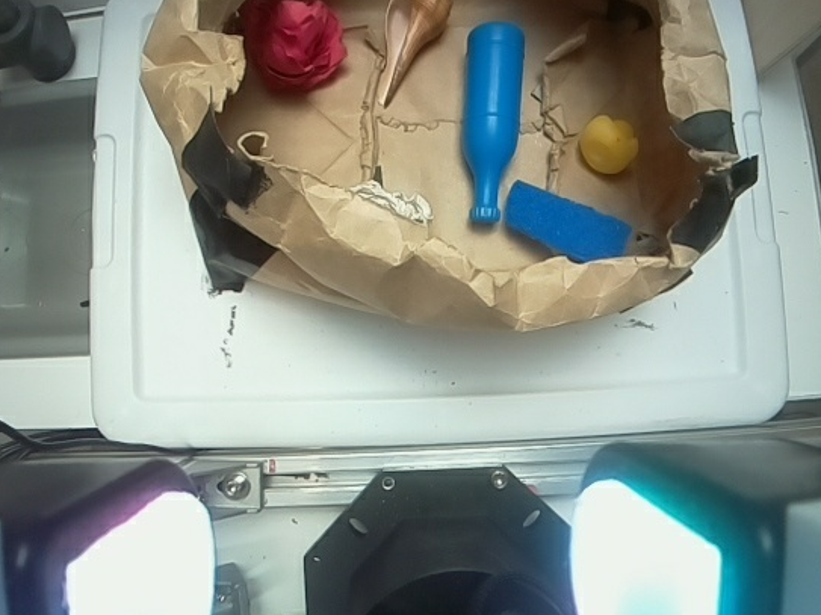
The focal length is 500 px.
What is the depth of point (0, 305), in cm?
32.6
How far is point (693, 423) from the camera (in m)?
0.29
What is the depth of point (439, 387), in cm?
29.6
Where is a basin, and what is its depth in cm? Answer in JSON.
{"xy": [32, 231], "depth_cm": 32.9}
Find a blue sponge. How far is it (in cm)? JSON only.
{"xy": [570, 222], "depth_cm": 28.0}
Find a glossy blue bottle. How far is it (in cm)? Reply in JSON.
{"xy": [489, 117], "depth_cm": 29.0}
